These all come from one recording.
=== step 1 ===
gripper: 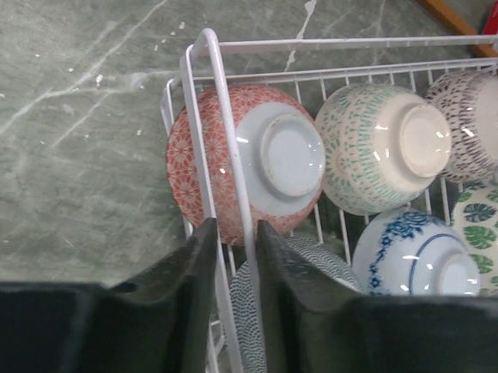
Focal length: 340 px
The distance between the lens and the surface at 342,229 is 32.4 cm.
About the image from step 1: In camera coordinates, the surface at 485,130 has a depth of 29.6 cm.
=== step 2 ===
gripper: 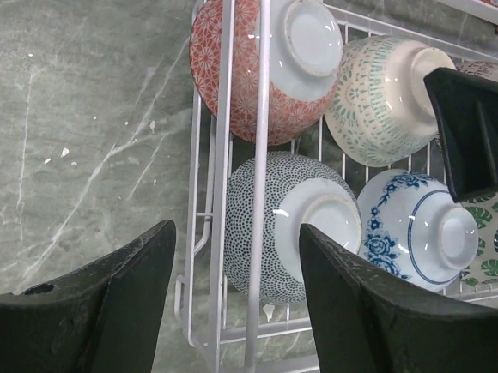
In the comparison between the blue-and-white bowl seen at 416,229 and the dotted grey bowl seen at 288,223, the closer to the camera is the dotted grey bowl.
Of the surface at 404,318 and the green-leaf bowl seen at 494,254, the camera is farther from the green-leaf bowl seen at 494,254.
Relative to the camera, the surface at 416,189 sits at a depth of 27.3 cm.
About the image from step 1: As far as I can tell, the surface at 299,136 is 20.1 cm from the camera.
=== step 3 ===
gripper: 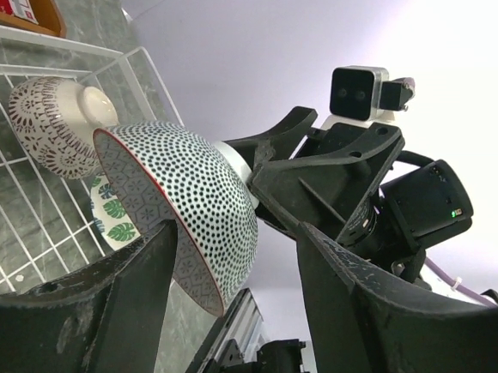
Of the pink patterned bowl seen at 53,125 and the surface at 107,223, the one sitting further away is the surface at 107,223.
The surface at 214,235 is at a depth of 13.7 cm.
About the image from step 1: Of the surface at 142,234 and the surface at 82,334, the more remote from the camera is the surface at 142,234.
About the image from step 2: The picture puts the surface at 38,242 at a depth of 23.0 cm.
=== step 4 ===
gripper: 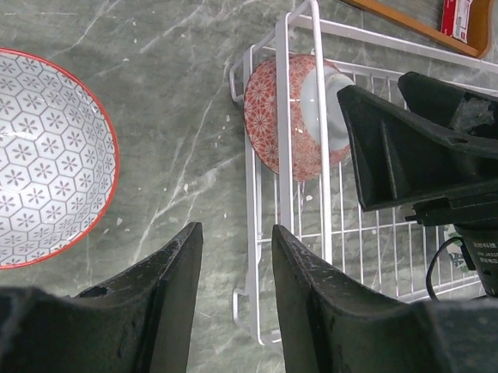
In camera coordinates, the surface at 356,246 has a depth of 41.6 cm.
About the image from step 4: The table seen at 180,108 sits 31.6 cm from the camera.
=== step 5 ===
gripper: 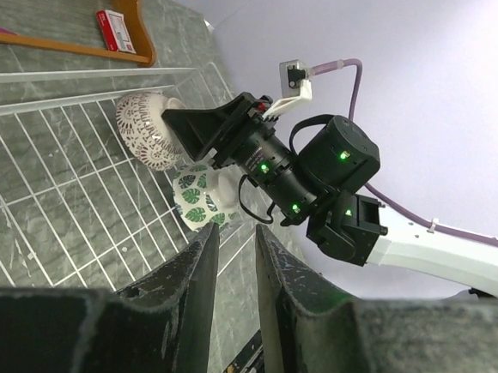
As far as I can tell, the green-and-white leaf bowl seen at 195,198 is 46.3 cm from the camera.
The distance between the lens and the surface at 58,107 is 42.3 cm.
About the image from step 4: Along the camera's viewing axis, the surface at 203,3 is 33.1 cm out.
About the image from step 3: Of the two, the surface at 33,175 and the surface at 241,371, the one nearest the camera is the surface at 33,175.
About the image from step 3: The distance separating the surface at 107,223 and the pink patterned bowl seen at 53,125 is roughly 11.5 cm.
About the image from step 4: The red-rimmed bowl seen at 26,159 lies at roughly 21.5 cm from the camera.
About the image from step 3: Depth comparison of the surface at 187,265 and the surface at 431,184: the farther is the surface at 431,184.
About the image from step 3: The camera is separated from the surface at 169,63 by 79.4 cm.
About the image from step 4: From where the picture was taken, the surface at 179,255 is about 10.4 cm away.
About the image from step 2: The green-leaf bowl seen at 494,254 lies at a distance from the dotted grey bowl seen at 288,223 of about 23.5 cm.
